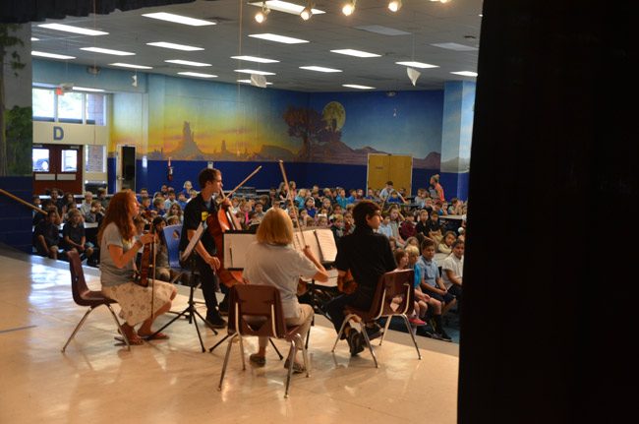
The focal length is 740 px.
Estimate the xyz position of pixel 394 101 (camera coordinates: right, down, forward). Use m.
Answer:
(2.47, -3.61, 24.11)

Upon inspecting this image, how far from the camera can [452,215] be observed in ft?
51.6

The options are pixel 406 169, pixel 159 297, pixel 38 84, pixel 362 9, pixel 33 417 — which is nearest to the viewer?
pixel 33 417

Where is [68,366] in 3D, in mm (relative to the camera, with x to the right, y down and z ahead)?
(-1796, 1103, 5258)

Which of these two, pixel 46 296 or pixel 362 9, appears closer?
pixel 46 296

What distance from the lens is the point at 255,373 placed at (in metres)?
5.20

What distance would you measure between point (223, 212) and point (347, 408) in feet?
7.33

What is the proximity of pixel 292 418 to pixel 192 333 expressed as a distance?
2.06 metres

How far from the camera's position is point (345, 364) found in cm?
548

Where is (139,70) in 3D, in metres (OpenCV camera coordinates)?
(-5.15, -4.04, 20.98)

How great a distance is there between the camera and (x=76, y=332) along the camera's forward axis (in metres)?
5.61

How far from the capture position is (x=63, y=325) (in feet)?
21.1

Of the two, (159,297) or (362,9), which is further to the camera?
(362,9)

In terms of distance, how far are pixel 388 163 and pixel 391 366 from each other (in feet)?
61.8

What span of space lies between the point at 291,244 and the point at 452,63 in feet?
41.1

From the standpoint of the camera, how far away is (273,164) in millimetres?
25656

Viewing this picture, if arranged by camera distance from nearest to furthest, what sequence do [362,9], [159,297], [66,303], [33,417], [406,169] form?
[33,417], [159,297], [66,303], [362,9], [406,169]

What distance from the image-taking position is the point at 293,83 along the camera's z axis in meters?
23.0

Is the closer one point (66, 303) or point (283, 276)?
point (283, 276)

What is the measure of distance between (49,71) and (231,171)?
6.64m

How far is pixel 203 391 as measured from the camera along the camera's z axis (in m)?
4.80

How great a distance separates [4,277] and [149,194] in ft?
43.0

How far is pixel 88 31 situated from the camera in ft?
46.0
